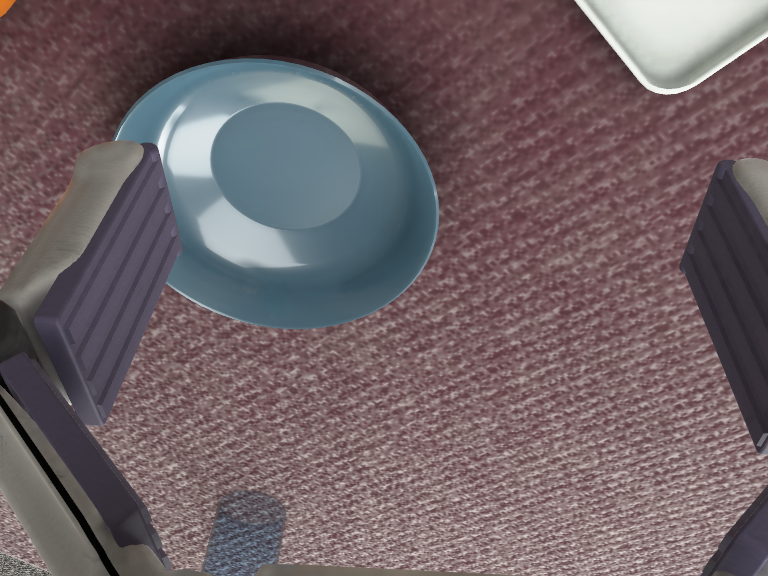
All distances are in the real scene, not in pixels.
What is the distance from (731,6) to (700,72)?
0.033 metres

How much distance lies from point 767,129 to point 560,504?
1.295 ft

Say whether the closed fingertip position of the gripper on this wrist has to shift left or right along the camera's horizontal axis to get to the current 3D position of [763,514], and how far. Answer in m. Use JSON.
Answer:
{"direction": "right", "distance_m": 0.031}

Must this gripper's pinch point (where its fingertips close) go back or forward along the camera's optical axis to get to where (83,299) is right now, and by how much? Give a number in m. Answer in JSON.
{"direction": "back", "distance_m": 0.033}

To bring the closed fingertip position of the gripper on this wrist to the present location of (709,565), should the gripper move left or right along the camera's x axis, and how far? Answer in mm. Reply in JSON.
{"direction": "right", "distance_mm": 28}

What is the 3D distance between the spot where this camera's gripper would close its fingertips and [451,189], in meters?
0.311

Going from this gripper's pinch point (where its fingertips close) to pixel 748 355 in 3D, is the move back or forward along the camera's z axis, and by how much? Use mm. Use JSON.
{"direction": "back", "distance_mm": 24}

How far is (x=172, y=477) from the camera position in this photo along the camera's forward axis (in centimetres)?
67.5

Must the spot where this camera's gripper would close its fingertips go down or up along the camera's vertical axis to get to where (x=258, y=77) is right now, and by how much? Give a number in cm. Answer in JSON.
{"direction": "up", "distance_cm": 9.5}

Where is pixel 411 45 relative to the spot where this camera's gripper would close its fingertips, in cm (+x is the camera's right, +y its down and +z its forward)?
(0.6, -11.1, 24.6)

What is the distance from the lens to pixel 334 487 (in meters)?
0.672

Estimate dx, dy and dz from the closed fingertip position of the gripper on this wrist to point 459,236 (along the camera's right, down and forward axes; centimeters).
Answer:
(3.9, -1.7, 33.0)

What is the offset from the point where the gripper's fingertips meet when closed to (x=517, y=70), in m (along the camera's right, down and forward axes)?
(0.062, -0.100, 0.252)

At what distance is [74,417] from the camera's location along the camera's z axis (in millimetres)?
88

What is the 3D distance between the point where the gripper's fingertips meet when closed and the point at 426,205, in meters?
0.268

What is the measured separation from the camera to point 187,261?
449 millimetres

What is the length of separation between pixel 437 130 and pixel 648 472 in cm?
38.3

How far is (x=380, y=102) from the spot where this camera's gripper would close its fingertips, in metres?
0.245

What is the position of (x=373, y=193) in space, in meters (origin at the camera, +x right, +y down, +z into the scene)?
(-0.006, -0.056, 0.435)

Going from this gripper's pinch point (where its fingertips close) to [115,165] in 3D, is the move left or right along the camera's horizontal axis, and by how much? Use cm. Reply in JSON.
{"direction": "left", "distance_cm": 5.3}
